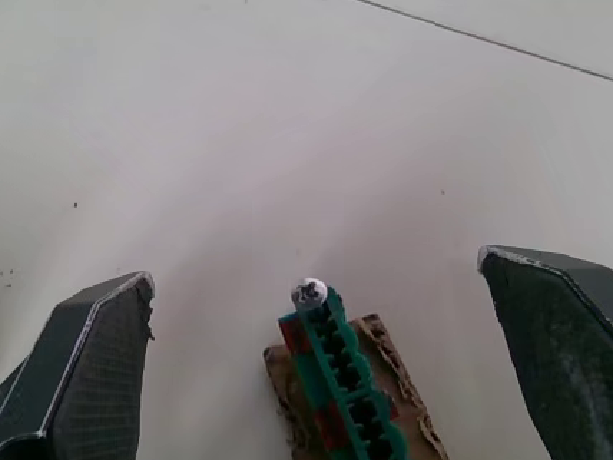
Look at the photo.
the green connector block located at [360, 414] range from camera (cm): 9.1
the spot at pixel [513, 43]-the spot at pixel [229, 432] closer to camera: spot at pixel [229, 432]
range to the spot at pixel [411, 205] (cm): 12.6
the spot at pixel [281, 187] observed depth (cm): 13.4
depth reading for the spot at pixel [278, 212] (cm): 13.0
depth of the spot at pixel [524, 244] (cm): 11.6
